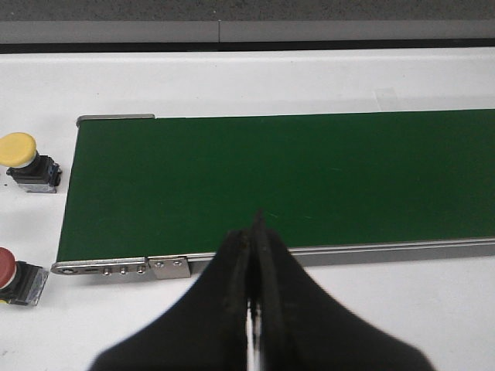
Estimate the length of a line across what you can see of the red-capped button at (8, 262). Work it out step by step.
Real size ≈ 2.7 cm
Edges: (8, 250), (8, 282)
Size in the image = 282 - 250 = 32 px
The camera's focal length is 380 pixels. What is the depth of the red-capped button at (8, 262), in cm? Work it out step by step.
Depth = focal length · real size / size in the image = 380 · 2.7 / 32 = 32.1 cm
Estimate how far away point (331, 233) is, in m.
0.35
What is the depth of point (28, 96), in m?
0.49
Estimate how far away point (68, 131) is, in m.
0.47
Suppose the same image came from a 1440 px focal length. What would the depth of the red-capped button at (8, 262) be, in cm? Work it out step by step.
Depth = focal length · real size / size in the image = 1440 · 2.7 / 32 = 121.5 cm
